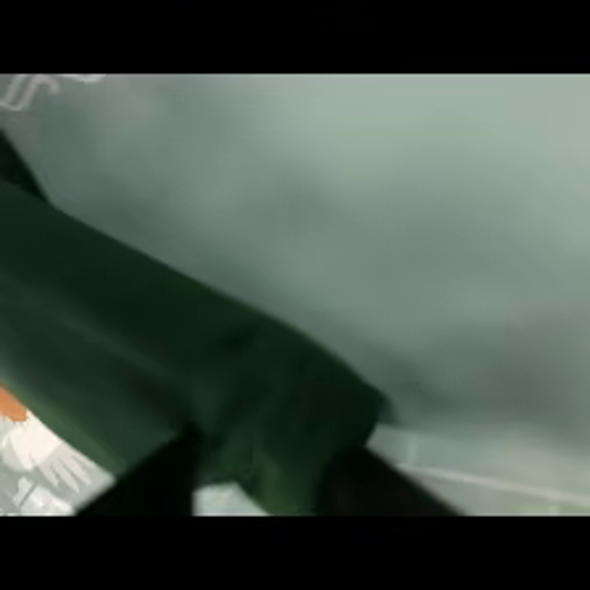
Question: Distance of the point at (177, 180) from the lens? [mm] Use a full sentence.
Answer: The distance from the camera to the point at (177, 180) is 171 mm.

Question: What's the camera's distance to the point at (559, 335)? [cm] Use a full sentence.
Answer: The point at (559, 335) is at a depth of 13.5 cm.

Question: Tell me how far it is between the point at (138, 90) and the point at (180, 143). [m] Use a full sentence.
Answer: The point at (138, 90) and the point at (180, 143) are 0.018 m apart.

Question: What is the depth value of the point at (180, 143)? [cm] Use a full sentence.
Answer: The range from the camera to the point at (180, 143) is 16.4 cm.

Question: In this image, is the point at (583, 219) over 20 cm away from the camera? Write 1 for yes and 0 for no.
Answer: 0

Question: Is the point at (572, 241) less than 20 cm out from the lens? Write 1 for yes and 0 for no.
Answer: 1

